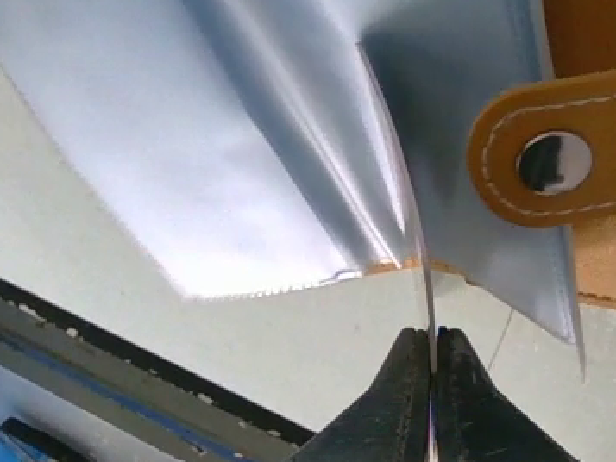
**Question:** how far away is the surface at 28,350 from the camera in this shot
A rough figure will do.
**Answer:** Roughly 439 millimetres.

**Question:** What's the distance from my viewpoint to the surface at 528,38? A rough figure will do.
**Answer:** I'd estimate 106 millimetres.

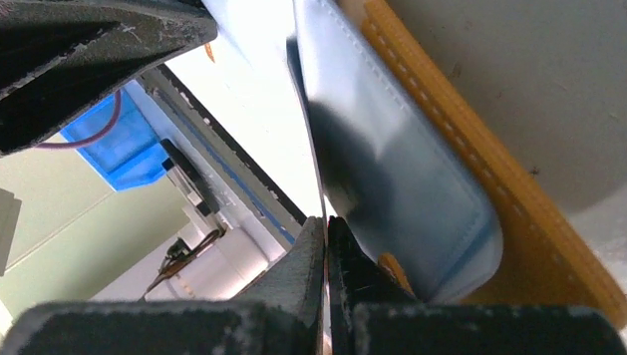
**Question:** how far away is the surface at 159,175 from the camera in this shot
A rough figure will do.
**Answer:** Roughly 816 millimetres.

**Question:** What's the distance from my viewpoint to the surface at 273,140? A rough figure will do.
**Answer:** I'd estimate 214 millimetres.

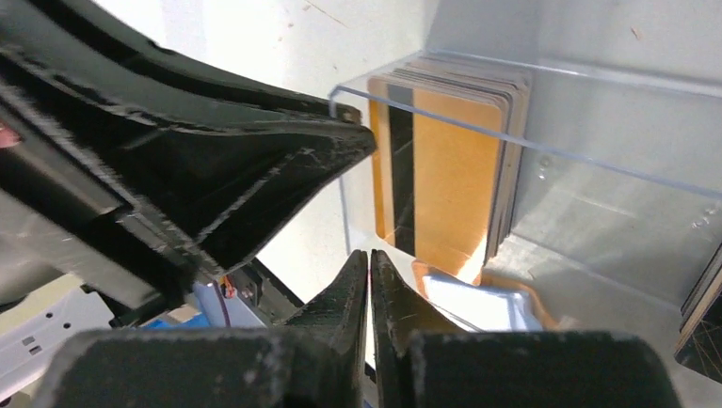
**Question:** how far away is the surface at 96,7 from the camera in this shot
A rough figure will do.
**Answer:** Roughly 119 millimetres.

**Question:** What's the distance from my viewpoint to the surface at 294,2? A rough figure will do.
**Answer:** I'd estimate 233 millimetres.

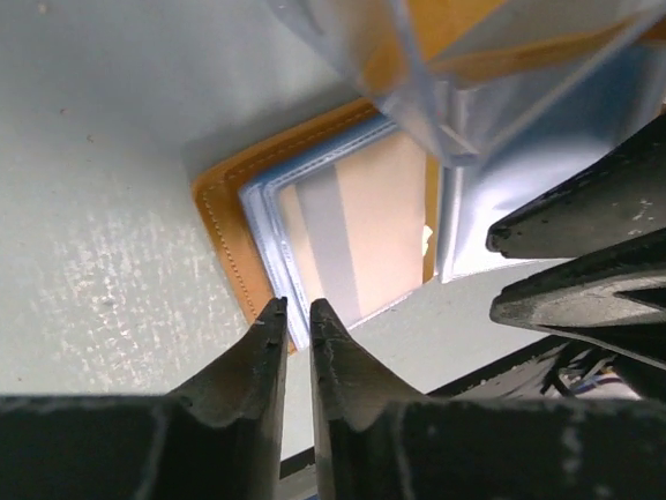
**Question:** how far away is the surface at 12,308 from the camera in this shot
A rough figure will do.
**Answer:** Roughly 126 millimetres.

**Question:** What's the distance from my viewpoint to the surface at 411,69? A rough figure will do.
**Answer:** I'd estimate 140 millimetres.

